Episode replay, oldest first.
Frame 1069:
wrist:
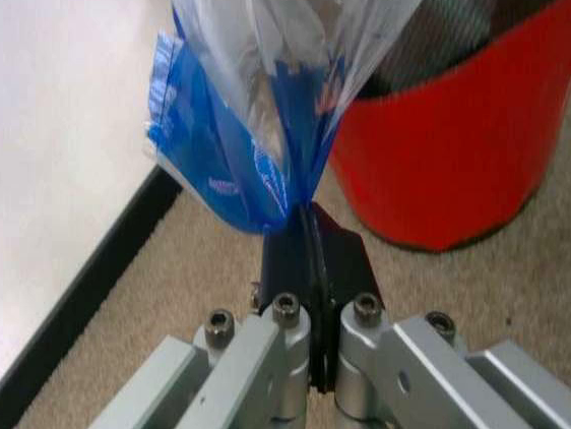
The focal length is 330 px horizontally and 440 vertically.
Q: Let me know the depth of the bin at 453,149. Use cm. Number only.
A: 20.8
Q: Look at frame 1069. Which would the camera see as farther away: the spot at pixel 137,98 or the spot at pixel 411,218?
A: spot at pixel 137,98
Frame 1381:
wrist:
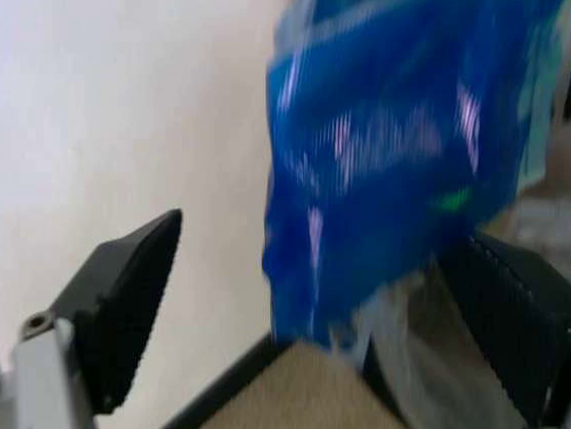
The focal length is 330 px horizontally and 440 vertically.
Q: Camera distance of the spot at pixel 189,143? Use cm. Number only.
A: 45.8
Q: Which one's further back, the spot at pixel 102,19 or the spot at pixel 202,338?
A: spot at pixel 202,338
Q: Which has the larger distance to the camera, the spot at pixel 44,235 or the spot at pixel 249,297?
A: spot at pixel 249,297
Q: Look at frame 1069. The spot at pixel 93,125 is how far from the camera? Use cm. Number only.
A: 38.6
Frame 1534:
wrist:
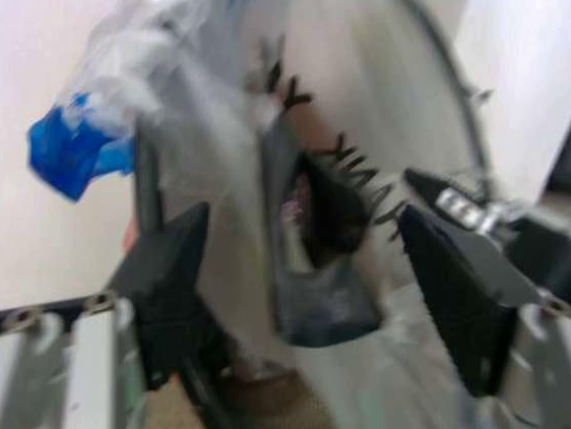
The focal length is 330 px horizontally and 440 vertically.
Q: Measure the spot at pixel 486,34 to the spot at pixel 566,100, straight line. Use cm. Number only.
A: 25.0
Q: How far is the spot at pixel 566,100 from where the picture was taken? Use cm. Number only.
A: 65.4
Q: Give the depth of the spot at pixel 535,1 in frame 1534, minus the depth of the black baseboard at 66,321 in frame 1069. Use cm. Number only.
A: 11.7
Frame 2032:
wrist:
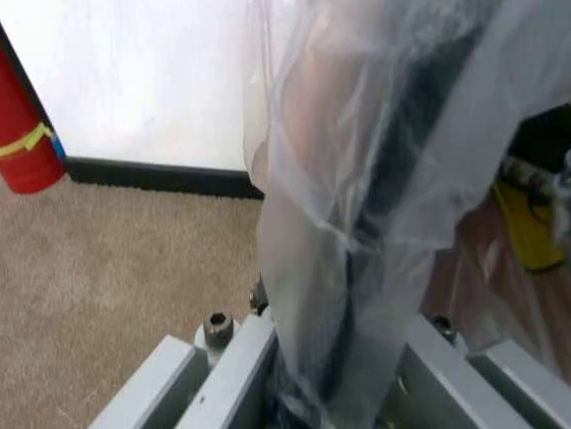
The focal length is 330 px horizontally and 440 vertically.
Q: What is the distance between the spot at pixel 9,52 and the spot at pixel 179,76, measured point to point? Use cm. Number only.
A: 29.7
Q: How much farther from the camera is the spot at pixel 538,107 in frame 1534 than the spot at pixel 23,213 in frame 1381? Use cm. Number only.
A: 20.8
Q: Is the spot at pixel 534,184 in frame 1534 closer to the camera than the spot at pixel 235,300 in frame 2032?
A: no
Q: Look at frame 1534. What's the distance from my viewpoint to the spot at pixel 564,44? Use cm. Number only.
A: 59.9
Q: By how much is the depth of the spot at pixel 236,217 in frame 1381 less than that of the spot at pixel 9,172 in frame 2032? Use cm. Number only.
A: 11.6
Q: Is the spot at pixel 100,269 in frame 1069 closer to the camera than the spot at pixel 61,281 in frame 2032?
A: yes
